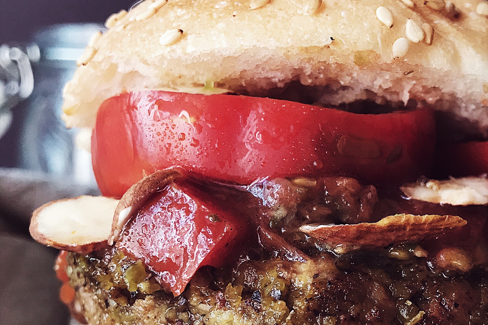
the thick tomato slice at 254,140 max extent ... 5.1 cm.
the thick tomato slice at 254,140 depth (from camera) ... 13.9 cm.
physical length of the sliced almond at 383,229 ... 2.3 cm.
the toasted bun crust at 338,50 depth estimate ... 13.6 cm.
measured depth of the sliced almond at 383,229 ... 13.2 cm.
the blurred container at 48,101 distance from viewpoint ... 31.6 cm.
